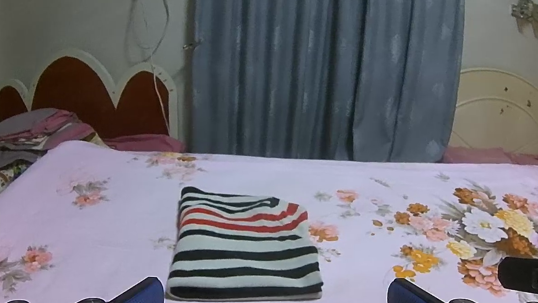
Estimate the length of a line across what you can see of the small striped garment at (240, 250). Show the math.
Real span ≈ 24.0 cm
Edges: (175, 242), (318, 260)
Apparent span = sqrt((318 - 175)^2 + (260 - 242)^2) = 144 px
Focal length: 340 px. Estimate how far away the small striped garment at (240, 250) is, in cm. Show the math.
Depth = focal length * real span / apparent span = 340 * 24.0 / 144 = 56.7 cm
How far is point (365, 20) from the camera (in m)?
1.68
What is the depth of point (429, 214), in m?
0.75
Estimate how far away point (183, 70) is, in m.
1.88
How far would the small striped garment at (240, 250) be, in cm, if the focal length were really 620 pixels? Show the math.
Depth = focal length * real span / apparent span = 620 * 24.0 / 144 = 103.3 cm
